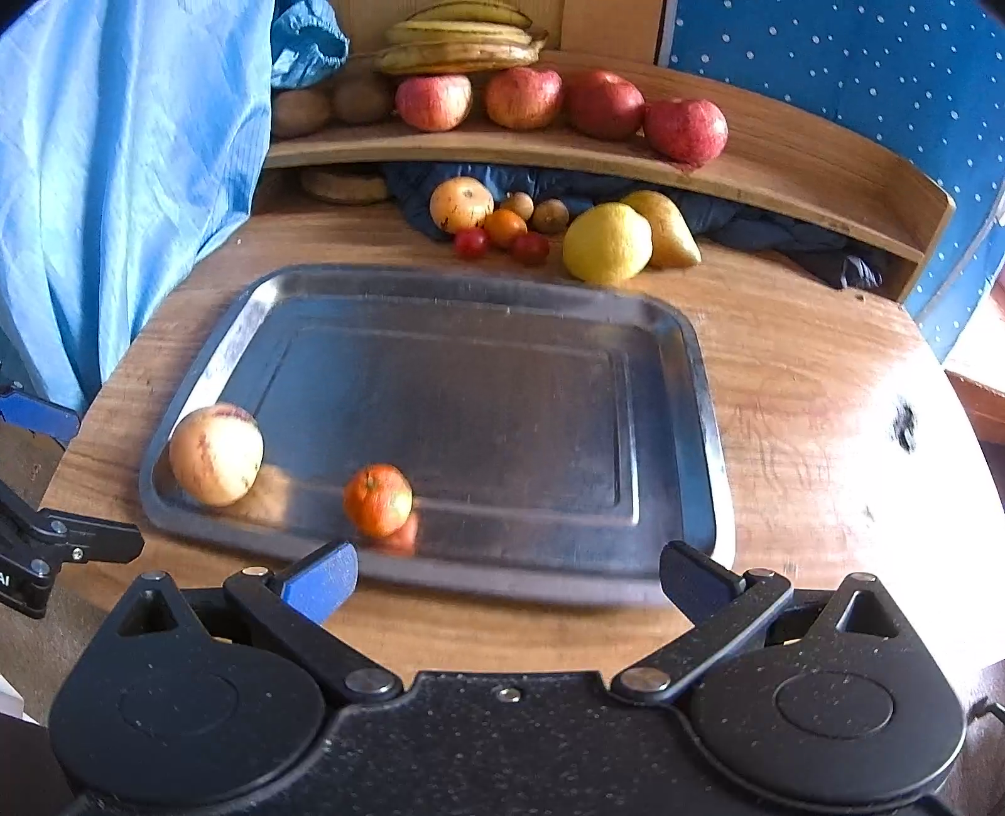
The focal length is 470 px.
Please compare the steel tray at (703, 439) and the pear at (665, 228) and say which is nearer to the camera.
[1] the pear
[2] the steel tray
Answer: [2]
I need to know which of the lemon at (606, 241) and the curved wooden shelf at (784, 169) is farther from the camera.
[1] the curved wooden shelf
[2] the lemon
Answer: [1]
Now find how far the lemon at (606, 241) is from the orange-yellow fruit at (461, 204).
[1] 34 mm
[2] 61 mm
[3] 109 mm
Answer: [3]
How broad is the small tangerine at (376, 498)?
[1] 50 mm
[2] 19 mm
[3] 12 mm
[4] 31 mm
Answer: [4]
